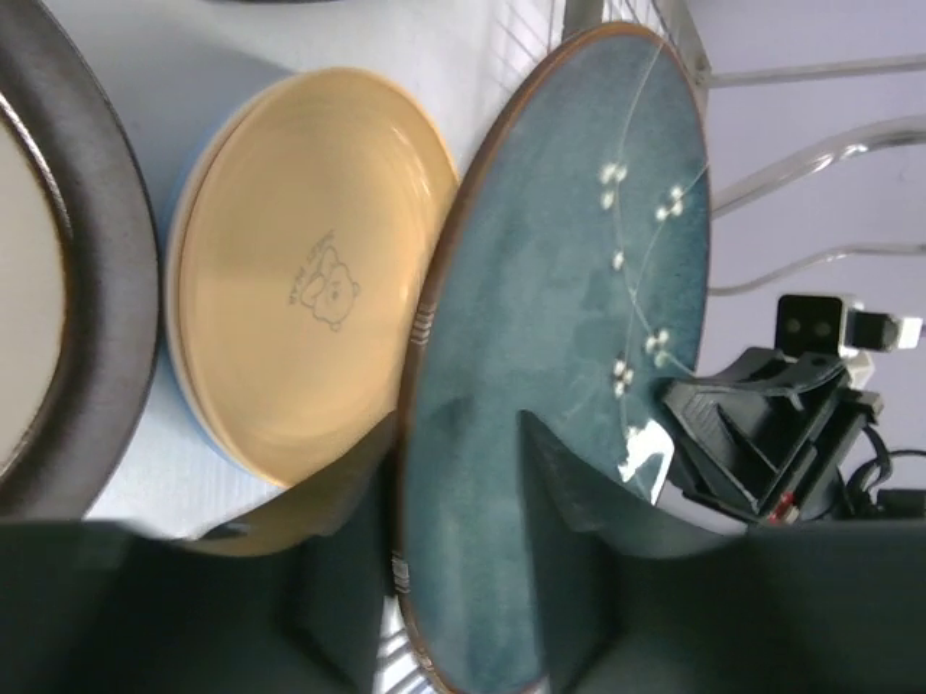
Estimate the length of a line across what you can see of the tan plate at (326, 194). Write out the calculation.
Actual size ≈ 17.5 cm
Edges: (248, 467), (360, 71)
Size in the image = √((360 − 248)² + (467 − 71)²) = 412 px
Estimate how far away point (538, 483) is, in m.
0.10
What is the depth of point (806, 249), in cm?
73.6
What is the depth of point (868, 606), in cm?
3.1
